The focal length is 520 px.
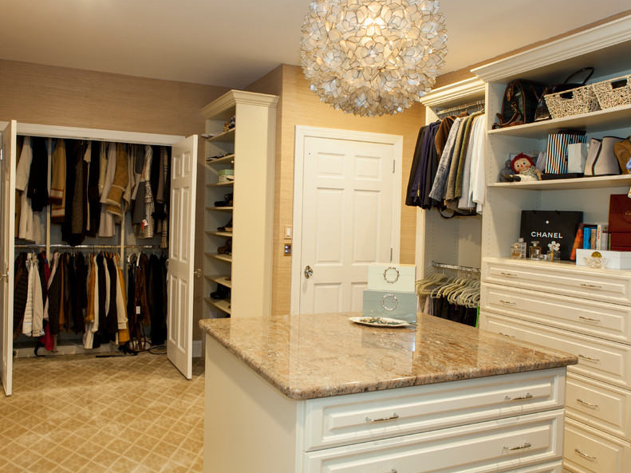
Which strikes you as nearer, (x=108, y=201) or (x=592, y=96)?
(x=592, y=96)

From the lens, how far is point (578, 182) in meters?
2.88

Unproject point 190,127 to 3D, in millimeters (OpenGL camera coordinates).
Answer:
(-1214, 1059, -4954)

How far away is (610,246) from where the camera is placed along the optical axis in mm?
2899

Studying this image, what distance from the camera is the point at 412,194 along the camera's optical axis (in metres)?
3.84

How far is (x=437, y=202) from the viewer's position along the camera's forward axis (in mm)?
3707

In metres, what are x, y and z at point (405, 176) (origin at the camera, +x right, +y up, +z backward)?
(0.80, 0.53, -4.67)

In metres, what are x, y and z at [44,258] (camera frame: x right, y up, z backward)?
(-2.49, -0.21, -4.65)

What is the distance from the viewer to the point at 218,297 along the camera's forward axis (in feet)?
16.0

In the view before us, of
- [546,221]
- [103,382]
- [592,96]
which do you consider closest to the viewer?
[592,96]

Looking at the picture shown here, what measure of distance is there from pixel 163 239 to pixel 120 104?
4.51 ft

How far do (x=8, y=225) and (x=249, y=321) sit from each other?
225 centimetres

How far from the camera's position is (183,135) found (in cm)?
492

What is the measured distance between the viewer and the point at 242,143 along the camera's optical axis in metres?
4.17

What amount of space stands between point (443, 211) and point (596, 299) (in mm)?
1587

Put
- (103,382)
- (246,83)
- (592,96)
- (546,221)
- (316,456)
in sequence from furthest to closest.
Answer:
1. (246,83)
2. (103,382)
3. (546,221)
4. (592,96)
5. (316,456)

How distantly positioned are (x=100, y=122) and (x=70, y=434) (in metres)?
2.70

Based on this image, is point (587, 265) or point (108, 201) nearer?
point (587, 265)

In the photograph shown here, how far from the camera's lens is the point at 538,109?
3156 millimetres

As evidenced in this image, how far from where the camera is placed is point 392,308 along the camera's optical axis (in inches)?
92.9

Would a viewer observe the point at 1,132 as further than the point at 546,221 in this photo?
Yes

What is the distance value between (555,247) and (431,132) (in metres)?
1.18

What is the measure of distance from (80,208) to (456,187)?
3.34m
